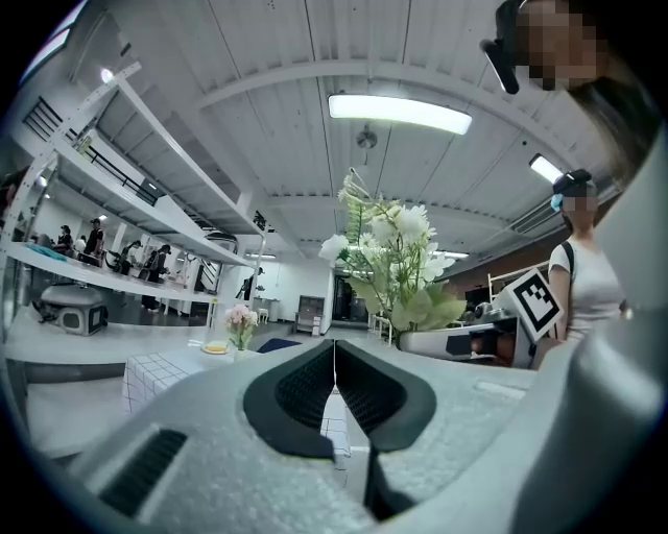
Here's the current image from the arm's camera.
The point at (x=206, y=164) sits 1.65 meters from the camera.
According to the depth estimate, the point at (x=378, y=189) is 2.35 meters from the camera.
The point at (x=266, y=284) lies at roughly 5.19 meters from the camera.
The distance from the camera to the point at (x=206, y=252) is 1.31 meters.
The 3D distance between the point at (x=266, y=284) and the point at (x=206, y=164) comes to 4.18 meters.
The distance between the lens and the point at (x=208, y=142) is 1.30 meters.
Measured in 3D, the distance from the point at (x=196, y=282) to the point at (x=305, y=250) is 3.26 meters.
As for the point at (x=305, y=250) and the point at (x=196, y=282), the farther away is the point at (x=305, y=250).
